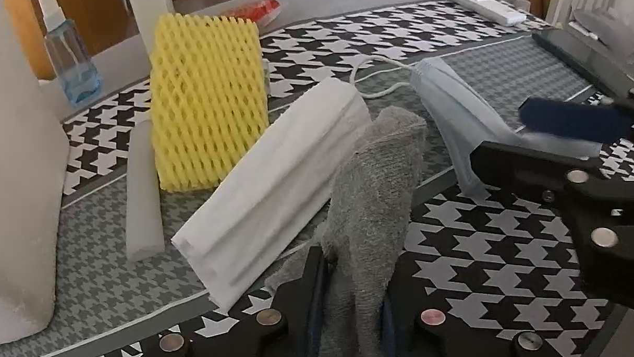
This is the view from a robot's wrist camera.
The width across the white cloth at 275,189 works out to 4 cm.
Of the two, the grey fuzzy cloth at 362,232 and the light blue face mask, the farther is the light blue face mask.
